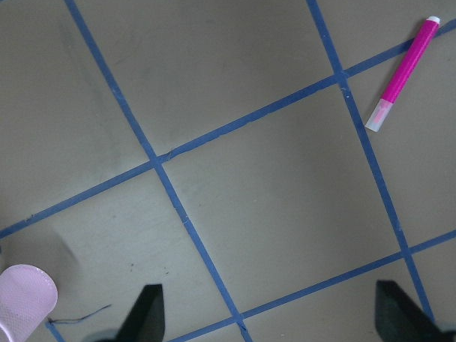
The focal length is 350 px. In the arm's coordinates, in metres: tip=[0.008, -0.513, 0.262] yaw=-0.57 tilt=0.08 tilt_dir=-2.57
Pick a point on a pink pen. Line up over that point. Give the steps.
Pink pen: at (429, 29)
Spot straight below the gripper: (259, 171)
Gap right in the image ≈ 0.181 m
Gap up in the image ≈ 0.154 m
Image right, in the arm's axes = (cos(yaw), sin(yaw)) = (cos(-0.57), sin(-0.57)) = (0.842, -0.540)
Image up, in the arm's axes = (-sin(yaw), cos(yaw)) = (0.540, 0.842)
Move = gap right × image right + gap up × image up = 0.181 × (0.842, -0.540) + 0.154 × (0.540, 0.842) = (0.236, 0.032) m
New position = tip + move = (0.008, -0.513) + (0.236, 0.032) = (0.244, -0.481) m
Length of the move = √(0.236² + 0.032²) = 0.238 m
Already lined up (within 0.02 m)? 0.238 ≥ 0.02, so no
